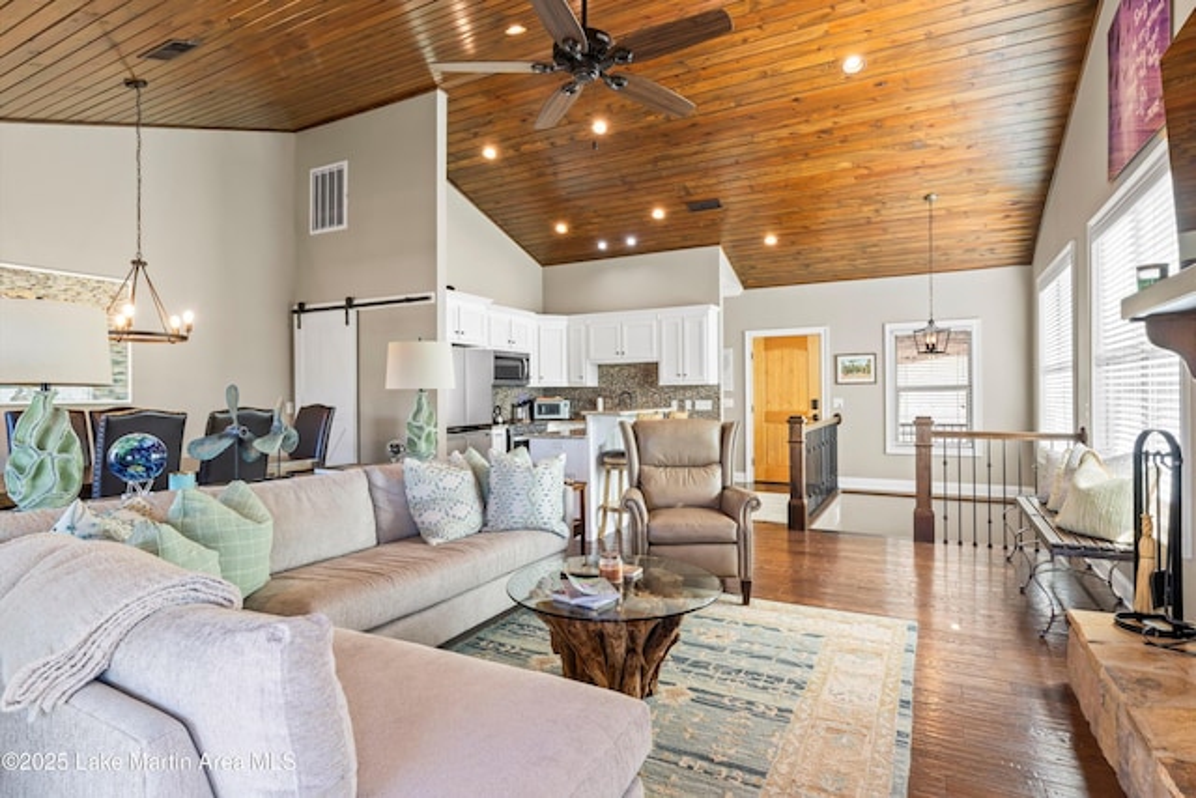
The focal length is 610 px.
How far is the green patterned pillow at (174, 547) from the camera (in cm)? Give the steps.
Edge pixels: (132, 527), (220, 568)
Real span ≈ 28.2 cm
Span in pixels = sqrt((220 - 132)^2 + (568 - 527)^2) = 97 px
Depth = focal length * real span / span in pixels = 610 * 28.2 / 97 = 177.3 cm
